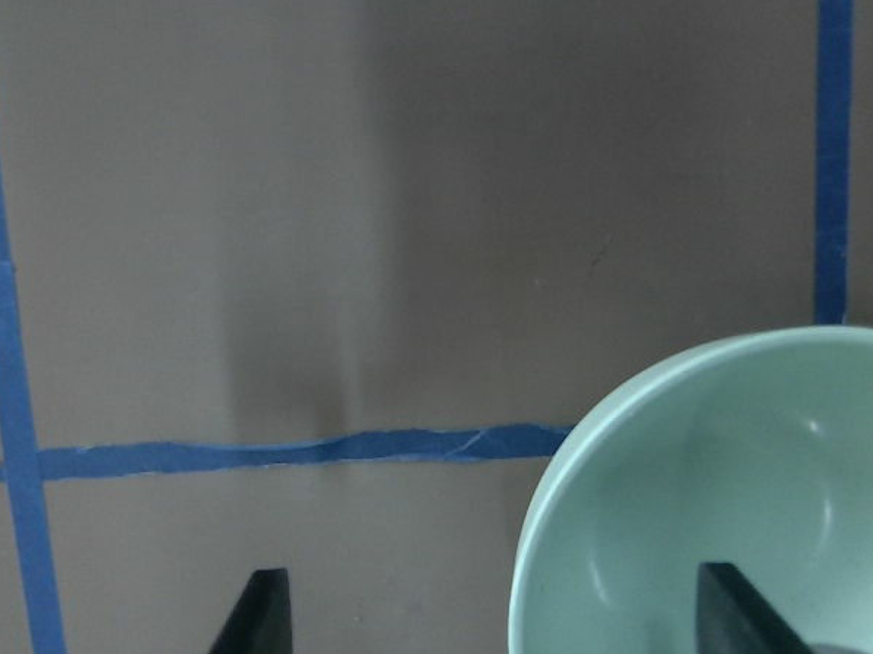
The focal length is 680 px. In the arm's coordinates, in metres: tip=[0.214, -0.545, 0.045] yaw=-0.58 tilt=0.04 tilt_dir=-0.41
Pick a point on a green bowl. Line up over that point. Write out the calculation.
Green bowl: pixel (750, 452)
Spot straight below the gripper: (473, 515)
Gap right in the image ≈ 0.078 m
Gap up in the image ≈ 0.020 m
Image right, in the arm's axes = (cos(yaw), sin(yaw)) = (cos(-0.58), sin(-0.58)) = (0.836, -0.548)
Image up, in the arm's axes = (-sin(yaw), cos(yaw)) = (0.548, 0.836)
Move = gap right · image right + gap up · image up = 0.078 · (0.836, -0.548) + 0.020 · (0.548, 0.836) = (0.076, -0.026) m
Target = tip + move = (0.214, -0.545) + (0.076, -0.026) = (0.290, -0.571) m
Distance to move = √(0.076² + (-0.026)²) = 0.080 m
Lined up to begin with (within 0.02 m)? 0.080 ≥ 0.02, so no
